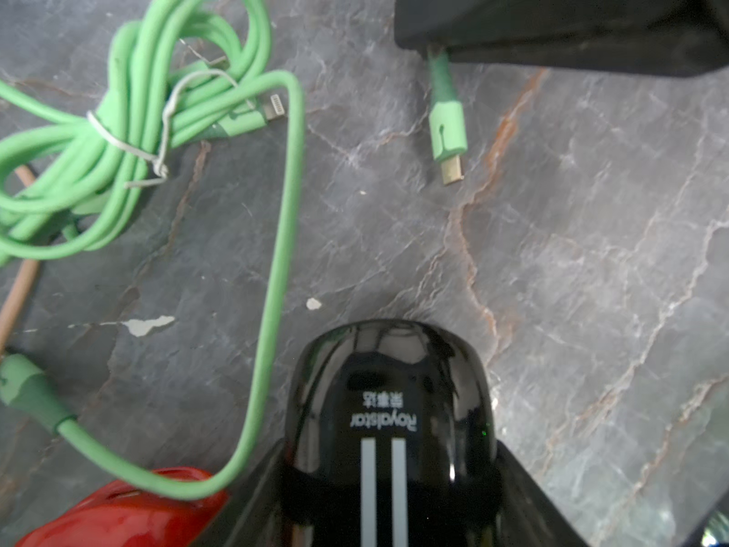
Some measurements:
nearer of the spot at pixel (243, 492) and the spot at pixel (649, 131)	The spot at pixel (243, 492).
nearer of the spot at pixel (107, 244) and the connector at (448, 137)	The connector at (448, 137).
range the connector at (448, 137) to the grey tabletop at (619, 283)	8 centimeters.
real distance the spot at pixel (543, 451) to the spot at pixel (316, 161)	12 centimeters.
